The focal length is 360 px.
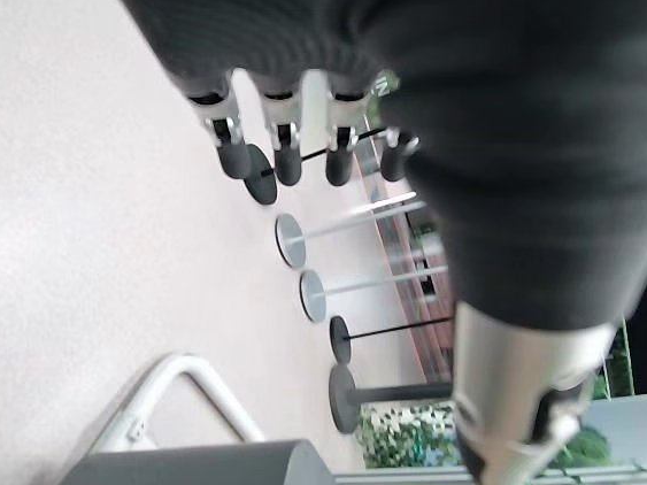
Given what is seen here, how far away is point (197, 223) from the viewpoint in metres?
0.97

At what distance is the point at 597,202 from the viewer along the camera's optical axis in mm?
100

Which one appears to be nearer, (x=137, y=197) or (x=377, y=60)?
(x=377, y=60)

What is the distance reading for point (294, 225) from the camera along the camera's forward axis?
5.364 feet

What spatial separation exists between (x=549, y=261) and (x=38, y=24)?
0.96 m

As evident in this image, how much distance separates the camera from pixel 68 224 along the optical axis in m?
0.64

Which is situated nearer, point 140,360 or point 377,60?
point 377,60

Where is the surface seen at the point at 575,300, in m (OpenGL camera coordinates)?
(0.080, -0.019, -0.113)

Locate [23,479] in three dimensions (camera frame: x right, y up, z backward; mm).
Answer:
(-387, -306, -440)

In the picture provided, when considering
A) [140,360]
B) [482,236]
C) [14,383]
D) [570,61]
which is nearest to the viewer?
[570,61]

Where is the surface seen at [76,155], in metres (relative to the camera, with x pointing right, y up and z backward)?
(-0.466, 0.161, -0.704)

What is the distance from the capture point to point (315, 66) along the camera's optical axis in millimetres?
159

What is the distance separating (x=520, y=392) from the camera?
0.442 ft

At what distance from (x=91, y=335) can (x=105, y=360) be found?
4.9cm

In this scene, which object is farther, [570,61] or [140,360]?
[140,360]

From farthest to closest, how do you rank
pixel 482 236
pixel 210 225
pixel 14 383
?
pixel 210 225
pixel 14 383
pixel 482 236

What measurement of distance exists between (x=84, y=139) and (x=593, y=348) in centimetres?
86.3

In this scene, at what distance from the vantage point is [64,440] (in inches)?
19.80

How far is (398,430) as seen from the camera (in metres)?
1.41

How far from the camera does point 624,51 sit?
8.5cm

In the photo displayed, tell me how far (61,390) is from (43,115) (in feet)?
1.58

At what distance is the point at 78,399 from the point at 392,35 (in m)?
0.66
